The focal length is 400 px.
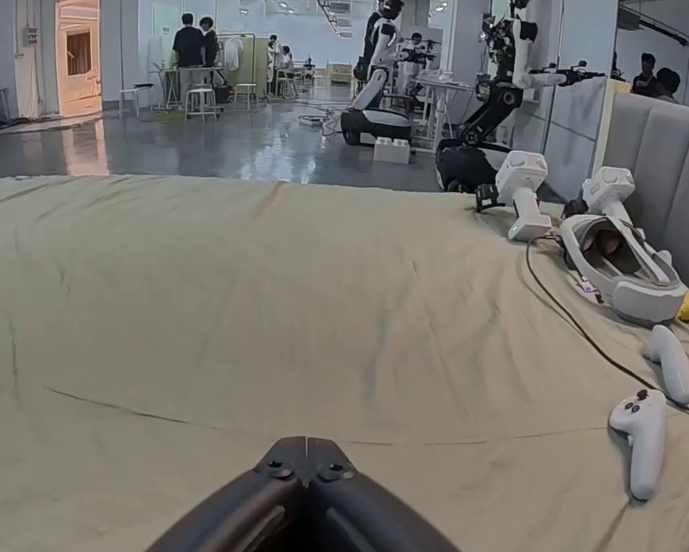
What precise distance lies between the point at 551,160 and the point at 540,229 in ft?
8.951

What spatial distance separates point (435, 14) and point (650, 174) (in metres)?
6.717

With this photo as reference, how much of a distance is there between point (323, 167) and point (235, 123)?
230.4 centimetres

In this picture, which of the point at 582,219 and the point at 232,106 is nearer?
the point at 582,219

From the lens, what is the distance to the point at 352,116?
12.610 ft

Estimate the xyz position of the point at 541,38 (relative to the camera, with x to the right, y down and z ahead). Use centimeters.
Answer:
(185.9, -214.8, 303.8)

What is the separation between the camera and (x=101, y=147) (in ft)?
12.071

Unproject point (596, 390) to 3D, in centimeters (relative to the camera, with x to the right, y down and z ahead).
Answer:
(30.5, 13.8, 41.7)

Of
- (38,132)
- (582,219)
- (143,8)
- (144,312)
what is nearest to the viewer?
(144,312)

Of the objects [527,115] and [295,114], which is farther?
[295,114]

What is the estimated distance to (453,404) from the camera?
39.5cm

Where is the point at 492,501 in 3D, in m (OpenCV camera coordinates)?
(0.128, 0.190, 0.295)

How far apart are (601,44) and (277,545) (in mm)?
3035

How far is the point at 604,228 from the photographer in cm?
70.1

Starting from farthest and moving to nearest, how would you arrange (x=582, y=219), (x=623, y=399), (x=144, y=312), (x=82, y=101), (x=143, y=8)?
(x=82, y=101)
(x=143, y=8)
(x=582, y=219)
(x=144, y=312)
(x=623, y=399)

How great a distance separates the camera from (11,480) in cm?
23.6

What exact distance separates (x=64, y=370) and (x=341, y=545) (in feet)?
1.377

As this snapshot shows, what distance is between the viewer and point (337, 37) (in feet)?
19.446

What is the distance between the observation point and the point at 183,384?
0.379 m

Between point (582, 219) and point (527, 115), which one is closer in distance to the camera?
point (582, 219)

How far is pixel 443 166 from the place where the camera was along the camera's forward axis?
2621mm

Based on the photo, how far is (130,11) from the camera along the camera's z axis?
16.790 ft

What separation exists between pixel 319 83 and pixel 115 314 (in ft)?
21.179
